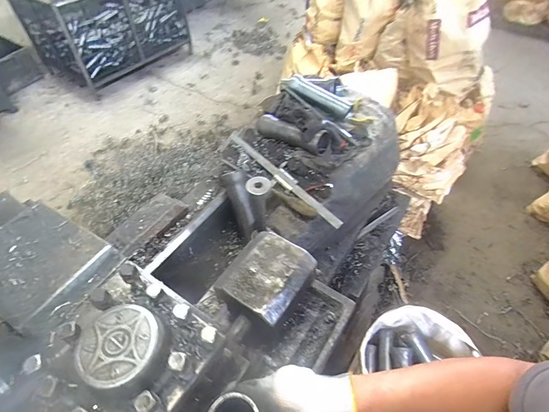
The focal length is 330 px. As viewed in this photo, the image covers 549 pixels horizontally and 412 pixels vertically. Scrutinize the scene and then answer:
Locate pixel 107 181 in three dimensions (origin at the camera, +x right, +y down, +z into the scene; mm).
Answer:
(-964, -143, 1874)

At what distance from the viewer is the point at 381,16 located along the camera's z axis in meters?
1.73

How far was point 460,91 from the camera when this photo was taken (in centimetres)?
166.3

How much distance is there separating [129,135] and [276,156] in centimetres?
175.2

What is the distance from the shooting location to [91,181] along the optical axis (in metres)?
1.91

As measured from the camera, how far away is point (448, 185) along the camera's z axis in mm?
1307

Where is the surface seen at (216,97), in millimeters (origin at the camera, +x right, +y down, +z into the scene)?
(-446, -827, 2485)

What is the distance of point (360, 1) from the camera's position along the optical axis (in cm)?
177.0

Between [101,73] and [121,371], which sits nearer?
[121,371]

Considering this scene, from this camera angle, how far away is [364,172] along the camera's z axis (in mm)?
853

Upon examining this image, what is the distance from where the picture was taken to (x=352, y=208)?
810mm

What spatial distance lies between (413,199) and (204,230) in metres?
0.89

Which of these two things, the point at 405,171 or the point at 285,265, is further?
the point at 405,171

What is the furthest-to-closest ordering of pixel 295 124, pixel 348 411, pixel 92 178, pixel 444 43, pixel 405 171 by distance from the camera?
1. pixel 92 178
2. pixel 444 43
3. pixel 405 171
4. pixel 295 124
5. pixel 348 411

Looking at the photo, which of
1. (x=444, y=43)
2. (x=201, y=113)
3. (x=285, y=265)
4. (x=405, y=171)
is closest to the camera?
(x=285, y=265)

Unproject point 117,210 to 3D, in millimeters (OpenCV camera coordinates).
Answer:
(-820, 25, 1702)

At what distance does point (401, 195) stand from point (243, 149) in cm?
71.3

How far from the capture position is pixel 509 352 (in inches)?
53.40

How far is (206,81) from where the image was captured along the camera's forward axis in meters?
2.58

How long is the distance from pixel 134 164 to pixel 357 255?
1376 millimetres

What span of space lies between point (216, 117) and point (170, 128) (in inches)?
12.68

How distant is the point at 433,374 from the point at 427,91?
133.1 cm
